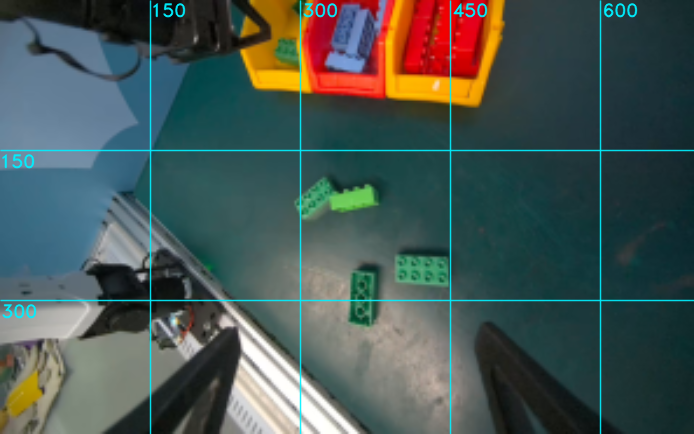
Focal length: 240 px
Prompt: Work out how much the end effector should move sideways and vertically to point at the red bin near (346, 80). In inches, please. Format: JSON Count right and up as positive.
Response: {"right_in": 0.1, "up_in": 3.0}

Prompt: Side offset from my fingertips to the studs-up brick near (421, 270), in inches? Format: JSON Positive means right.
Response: {"right_in": 3.8}

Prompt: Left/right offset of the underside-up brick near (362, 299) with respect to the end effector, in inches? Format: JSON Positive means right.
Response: {"right_in": 0.9}

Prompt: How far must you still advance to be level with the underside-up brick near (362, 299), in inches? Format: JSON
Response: {"value_in": 7.0}

